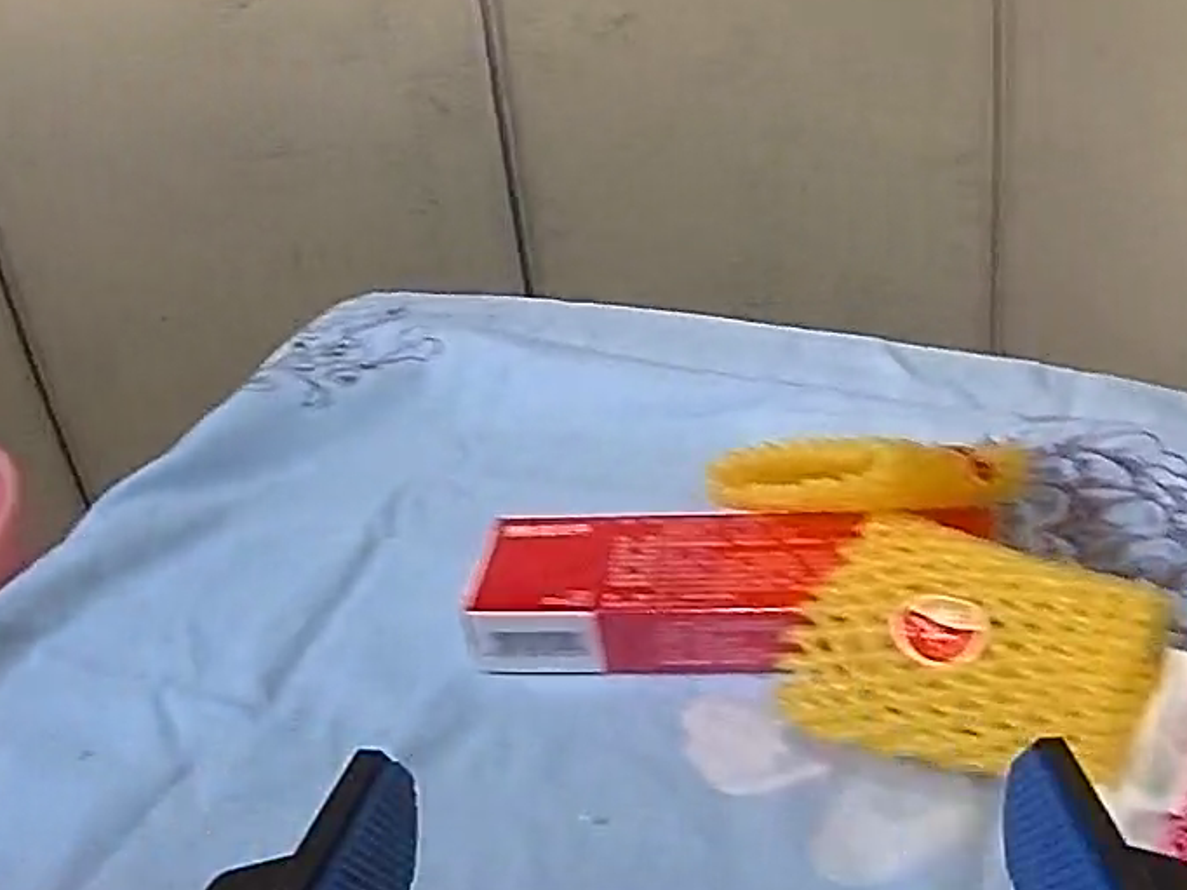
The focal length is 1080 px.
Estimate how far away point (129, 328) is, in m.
0.71
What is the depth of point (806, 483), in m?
0.26
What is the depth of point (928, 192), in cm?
83.7
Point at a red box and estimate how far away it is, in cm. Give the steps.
Location: (632, 594)
Edges: (665, 516), (665, 671)
Size in the image = 671 - 516 = 155 px
Actual size ≈ 4.1 cm
Depth = focal length * actual size / size in the image = 1080 * 4.1 / 155 = 28.6 cm
